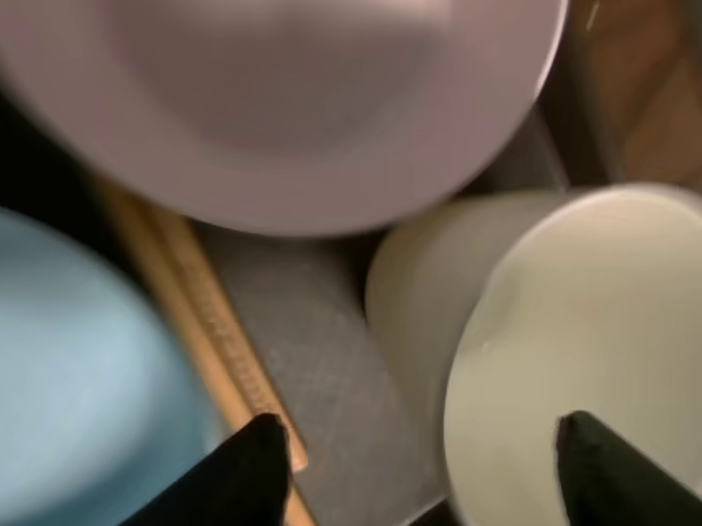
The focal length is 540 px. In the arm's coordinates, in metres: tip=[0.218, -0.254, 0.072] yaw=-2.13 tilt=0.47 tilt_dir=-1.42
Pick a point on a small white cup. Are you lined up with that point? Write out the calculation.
Small white cup: pixel (596, 349)
Spot straight below the gripper: (413, 440)
Error right in the image ~ 0.065 m
Error up in the image ~ 0.000 m
Image right, in the arm's axes = (cos(yaw), sin(yaw)) = (cos(-2.13), sin(-2.13)) = (-0.531, -0.848)
Image up, in the arm's axes = (-sin(yaw), cos(yaw)) = (0.848, -0.531)
Move = error right * image right + error up * image up = 0.065 * (-0.531, -0.848) + 0.000 * (0.848, -0.531) = (-0.035, -0.055) m
Goal = tip + move = (0.218, -0.254) + (-0.035, -0.055) = (0.183, -0.309) m
Length of the move = sqrt((-0.035)**2 + (-0.055)**2) = 0.065 m
Lined up (within 0.02 m)? 0.065 >= 0.02, so no
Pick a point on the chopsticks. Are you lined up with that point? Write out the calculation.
Chopsticks: pixel (201, 333)
Spot straight below the gripper: (413, 440)
Error right in the image ~ -0.036 m
Error up in the image ~ 0.000 m
Image right, in the arm's axes = (cos(yaw), sin(yaw)) = (cos(-2.13), sin(-2.13)) = (-0.531, -0.848)
Image up, in the arm's axes = (-sin(yaw), cos(yaw)) = (0.848, -0.531)
Move = error right * image right + error up * image up = -0.036 * (-0.531, -0.848) + 0.000 * (0.848, -0.531) = (0.019, 0.031) m
Goal = tip + move = (0.218, -0.254) + (0.019, 0.031) = (0.237, -0.223) m
Length of the move = sqrt(0.019**2 + 0.031**2) = 0.036 m
Lined up (within 0.02 m)? 0.036 >= 0.02, so no
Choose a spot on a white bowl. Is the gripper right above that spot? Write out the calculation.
White bowl: pixel (267, 68)
Spot straight below the gripper: (413, 440)
Error right in the image ~ -0.016 m
Error up in the image ~ 0.074 m
Image right, in the arm's axes = (cos(yaw), sin(yaw)) = (cos(-2.13), sin(-2.13)) = (-0.531, -0.848)
Image up, in the arm's axes = (-sin(yaw), cos(yaw)) = (0.848, -0.531)
Move = error right * image right + error up * image up = -0.016 * (-0.531, -0.848) + 0.074 * (0.848, -0.531) = (0.071, -0.026) m
Goal = tip + move = (0.218, -0.254) + (0.071, -0.026) = (0.289, -0.280) m
Length of the move = sqrt(0.071**2 + (-0.026)**2) = 0.076 m
Lined up (within 0.02 m)? 0.076 >= 0.02, so no
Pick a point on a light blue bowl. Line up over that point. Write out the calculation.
Light blue bowl: pixel (0, 368)
Spot straight below the gripper: (413, 440)
Error right in the image ~ -0.084 m
Error up in the image ~ -0.005 m (measured in the arm's xy plane; from this camera angle, the point appears above the landing spot)
Image right, in the arm's axes = (cos(yaw), sin(yaw)) = (cos(-2.13), sin(-2.13)) = (-0.531, -0.848)
Image up, in the arm's axes = (-sin(yaw), cos(yaw)) = (0.848, -0.531)
Move = error right * image right + error up * image up = -0.084 * (-0.531, -0.848) + (-0.005) * (0.848, -0.531) = (0.040, 0.074) m
Goal = tip + move = (0.218, -0.254) + (0.040, 0.074) = (0.258, -0.180) m
Length of the move = sqrt(0.040**2 + 0.074**2) = 0.084 m
Lined up already (within 0.02 m)? 0.084 >= 0.02, so no
